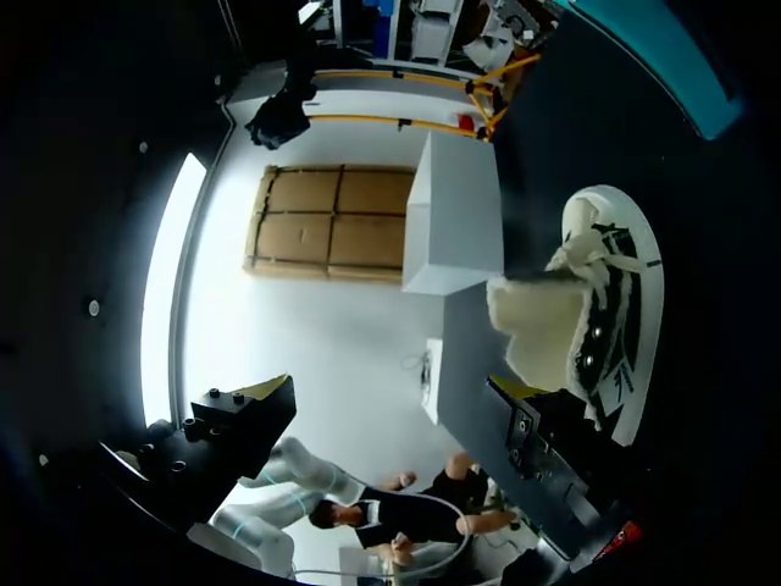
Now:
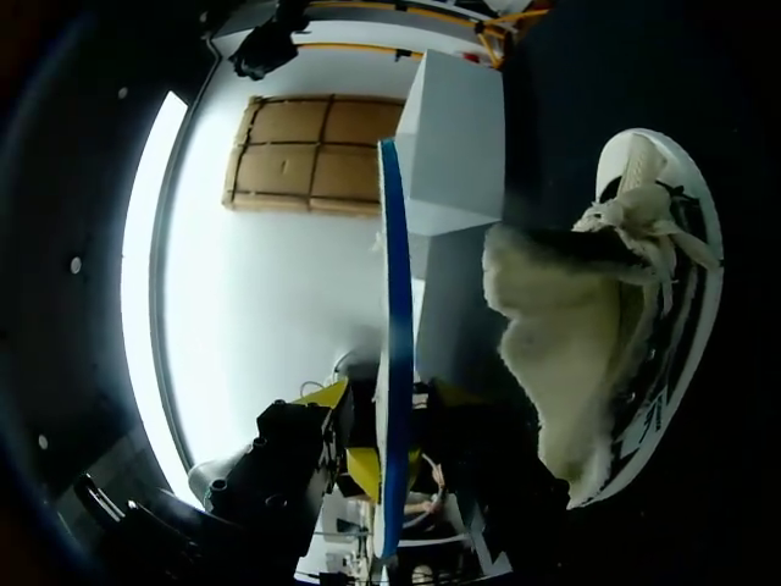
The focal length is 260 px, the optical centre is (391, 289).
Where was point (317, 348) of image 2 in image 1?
[339, 409]
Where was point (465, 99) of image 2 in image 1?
[466, 174]
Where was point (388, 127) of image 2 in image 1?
[397, 196]
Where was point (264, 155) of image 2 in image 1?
[282, 224]
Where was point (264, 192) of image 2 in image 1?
[284, 259]
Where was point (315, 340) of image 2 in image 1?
[336, 401]
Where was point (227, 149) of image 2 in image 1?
[247, 216]
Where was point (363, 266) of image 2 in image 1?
[381, 330]
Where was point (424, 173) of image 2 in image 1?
[438, 242]
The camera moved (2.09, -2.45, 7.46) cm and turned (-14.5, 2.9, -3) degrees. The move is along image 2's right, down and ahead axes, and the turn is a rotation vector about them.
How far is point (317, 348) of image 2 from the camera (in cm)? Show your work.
Same point in image 1: (339, 409)
Lens distortion: too large to triangulate
Estimated depth ~ 151.9 cm
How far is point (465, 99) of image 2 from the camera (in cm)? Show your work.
Same point in image 1: (466, 174)
Lens distortion: too large to triangulate
Estimated depth ~ 30.7 cm
